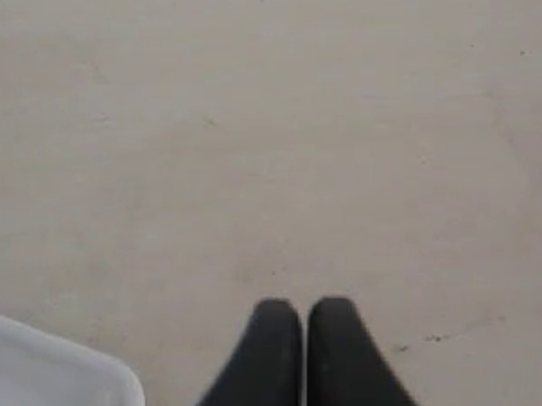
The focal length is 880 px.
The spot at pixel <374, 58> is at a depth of 53.4 cm.
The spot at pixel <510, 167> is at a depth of 43.6 cm.
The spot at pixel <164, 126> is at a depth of 50.0 cm.
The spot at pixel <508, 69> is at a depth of 50.9 cm.
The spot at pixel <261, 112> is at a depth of 50.1 cm.
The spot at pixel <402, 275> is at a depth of 38.5 cm.
